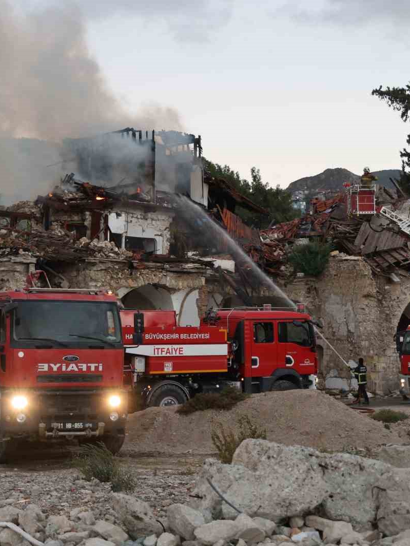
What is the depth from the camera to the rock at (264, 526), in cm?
743.0
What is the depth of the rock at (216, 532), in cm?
712.9
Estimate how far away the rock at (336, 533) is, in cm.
745.3
